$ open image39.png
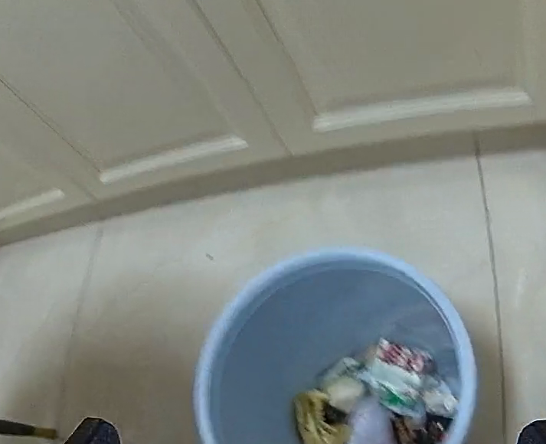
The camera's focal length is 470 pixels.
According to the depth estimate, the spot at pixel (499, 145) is 66.4 cm from the camera.
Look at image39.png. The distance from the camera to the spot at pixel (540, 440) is 7.4 cm.
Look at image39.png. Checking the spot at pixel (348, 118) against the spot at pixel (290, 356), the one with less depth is the spot at pixel (290, 356).
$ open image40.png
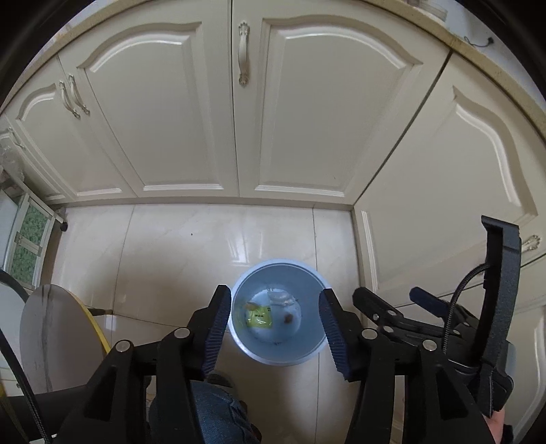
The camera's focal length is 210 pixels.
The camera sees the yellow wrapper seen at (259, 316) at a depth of 62.3 cm.
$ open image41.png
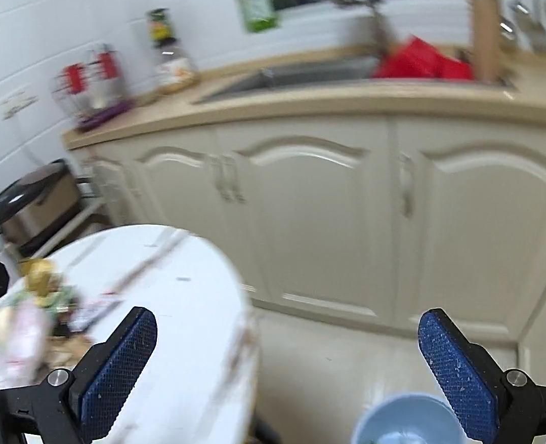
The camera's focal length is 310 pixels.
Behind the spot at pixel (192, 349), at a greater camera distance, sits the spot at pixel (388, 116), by 23.9 cm.
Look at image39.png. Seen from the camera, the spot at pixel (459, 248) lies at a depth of 63.5 cm.
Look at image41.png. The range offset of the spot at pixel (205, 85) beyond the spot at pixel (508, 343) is 38.2 cm.
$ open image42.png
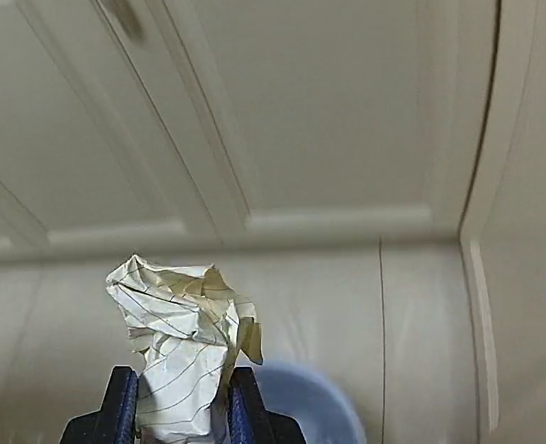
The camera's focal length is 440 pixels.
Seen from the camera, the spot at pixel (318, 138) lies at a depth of 56.7 cm.
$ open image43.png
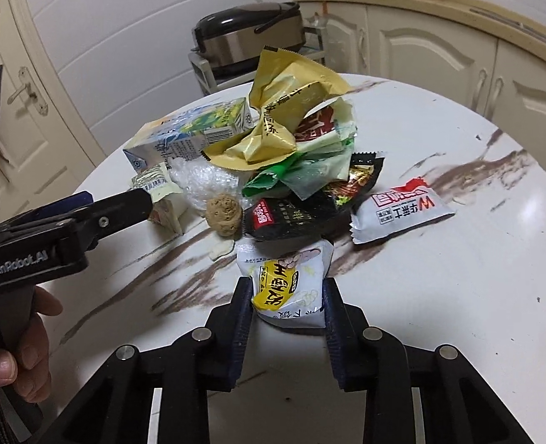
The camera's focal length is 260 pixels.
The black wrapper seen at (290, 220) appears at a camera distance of 13.5 cm.
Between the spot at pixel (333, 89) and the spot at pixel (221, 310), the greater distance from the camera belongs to the spot at pixel (333, 89).
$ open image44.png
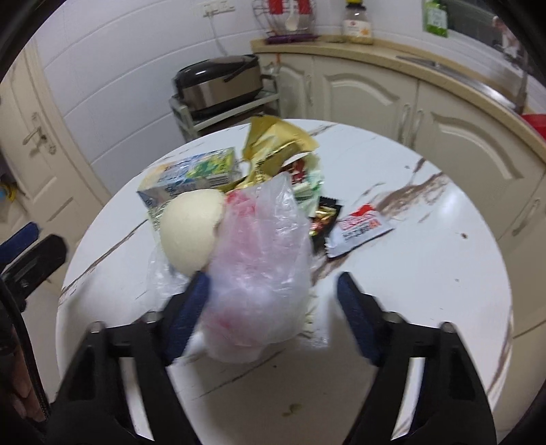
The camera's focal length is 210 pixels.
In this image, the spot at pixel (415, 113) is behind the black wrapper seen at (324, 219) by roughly 25.6 cm.
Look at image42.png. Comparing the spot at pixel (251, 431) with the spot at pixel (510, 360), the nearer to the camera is the spot at pixel (251, 431).
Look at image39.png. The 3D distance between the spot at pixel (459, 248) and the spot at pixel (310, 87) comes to 30.5 cm.
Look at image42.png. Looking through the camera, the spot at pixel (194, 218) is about 72.9 cm away.
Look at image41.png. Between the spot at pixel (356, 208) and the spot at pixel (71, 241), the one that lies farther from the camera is the spot at pixel (71, 241).
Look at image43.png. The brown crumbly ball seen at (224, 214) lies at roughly 14.8 cm from the camera.
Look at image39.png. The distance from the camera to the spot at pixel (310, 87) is 61.4 cm.
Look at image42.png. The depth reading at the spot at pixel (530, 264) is 46.4 cm.
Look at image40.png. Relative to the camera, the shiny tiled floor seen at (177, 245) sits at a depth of 72.9 cm.
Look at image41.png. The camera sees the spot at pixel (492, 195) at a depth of 49.6 cm.
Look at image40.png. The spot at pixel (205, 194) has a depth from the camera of 67.7 cm.
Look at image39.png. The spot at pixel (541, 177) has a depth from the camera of 63.3 cm.
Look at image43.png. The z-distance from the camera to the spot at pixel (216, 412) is 9.6 cm.
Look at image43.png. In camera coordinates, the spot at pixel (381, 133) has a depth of 19.2 cm.
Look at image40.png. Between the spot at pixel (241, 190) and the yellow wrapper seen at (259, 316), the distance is 38.2 cm.
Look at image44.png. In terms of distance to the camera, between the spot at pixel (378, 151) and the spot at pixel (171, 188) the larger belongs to the spot at pixel (378, 151).
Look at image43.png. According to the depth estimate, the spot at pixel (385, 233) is 12.6 cm from the camera.
